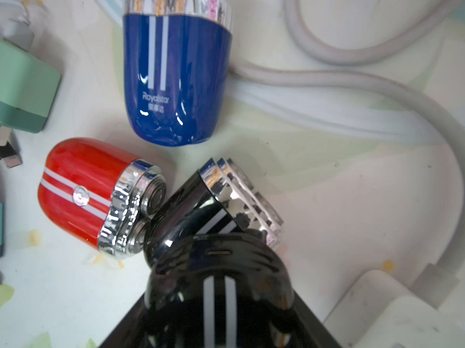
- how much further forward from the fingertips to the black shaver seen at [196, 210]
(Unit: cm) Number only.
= 1.7
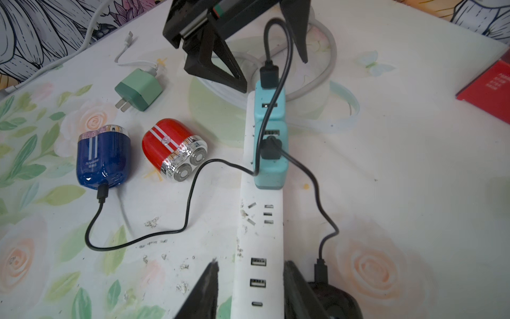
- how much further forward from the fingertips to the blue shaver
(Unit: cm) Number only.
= 11.8
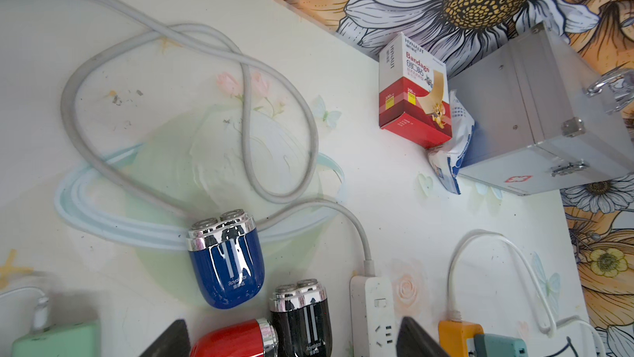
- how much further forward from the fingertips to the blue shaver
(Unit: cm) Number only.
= 9.3
